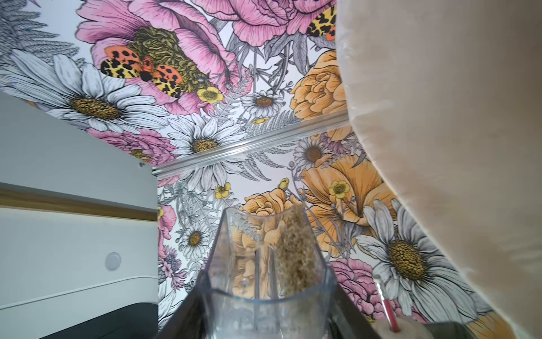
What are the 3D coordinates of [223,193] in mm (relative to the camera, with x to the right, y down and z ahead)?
(-157, 56, 709)

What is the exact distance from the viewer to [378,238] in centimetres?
55.2

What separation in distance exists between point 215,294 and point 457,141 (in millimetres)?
198

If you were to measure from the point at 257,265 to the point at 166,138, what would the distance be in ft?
2.103

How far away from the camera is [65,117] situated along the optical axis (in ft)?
1.581

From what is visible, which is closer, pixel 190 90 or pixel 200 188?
pixel 190 90

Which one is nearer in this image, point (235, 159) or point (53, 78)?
point (53, 78)

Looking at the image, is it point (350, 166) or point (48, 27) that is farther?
point (350, 166)

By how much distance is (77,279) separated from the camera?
118.7 cm

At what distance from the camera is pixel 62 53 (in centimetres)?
34.9

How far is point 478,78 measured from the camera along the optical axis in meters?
0.157

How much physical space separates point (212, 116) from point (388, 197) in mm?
578

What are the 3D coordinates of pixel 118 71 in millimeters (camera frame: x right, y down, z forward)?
(-311, -208, 401)

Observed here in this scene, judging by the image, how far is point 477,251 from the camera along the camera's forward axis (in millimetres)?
99

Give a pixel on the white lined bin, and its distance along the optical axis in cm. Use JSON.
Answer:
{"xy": [440, 117], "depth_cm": 16.5}

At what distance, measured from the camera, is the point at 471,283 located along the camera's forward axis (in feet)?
0.308

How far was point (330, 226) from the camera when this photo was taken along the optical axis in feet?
1.931

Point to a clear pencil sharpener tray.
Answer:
(264, 281)

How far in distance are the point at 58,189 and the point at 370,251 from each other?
5.722ft
